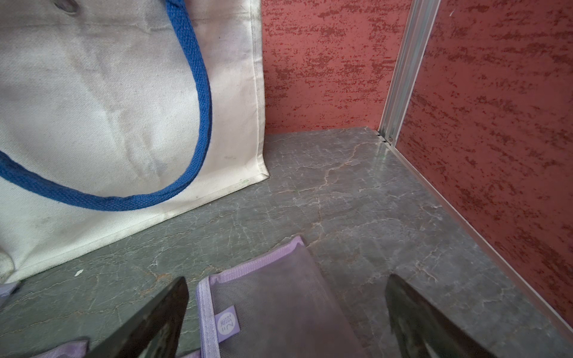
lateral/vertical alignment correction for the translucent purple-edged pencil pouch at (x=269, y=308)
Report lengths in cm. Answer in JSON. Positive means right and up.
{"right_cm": -1, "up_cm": -10}
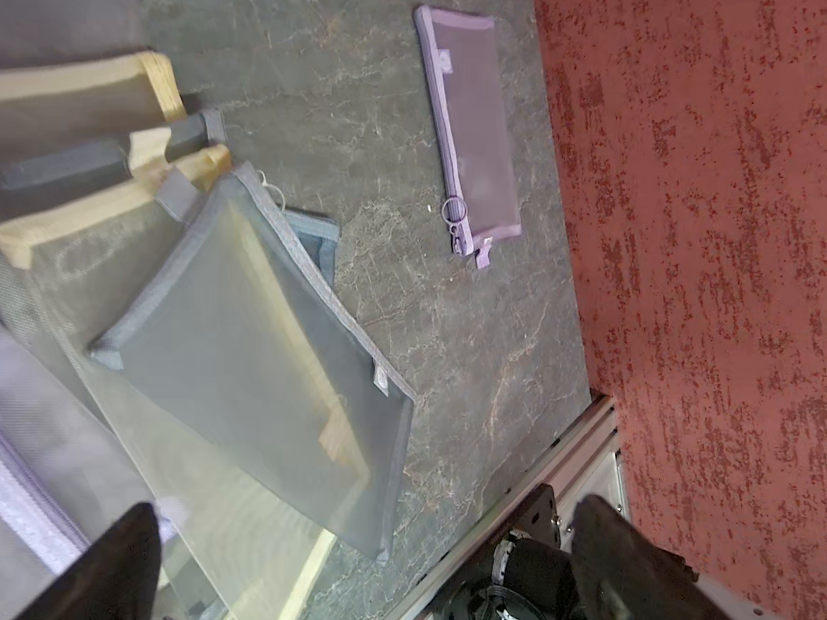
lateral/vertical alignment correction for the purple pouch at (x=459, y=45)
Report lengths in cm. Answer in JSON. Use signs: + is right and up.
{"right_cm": 9, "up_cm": 5}
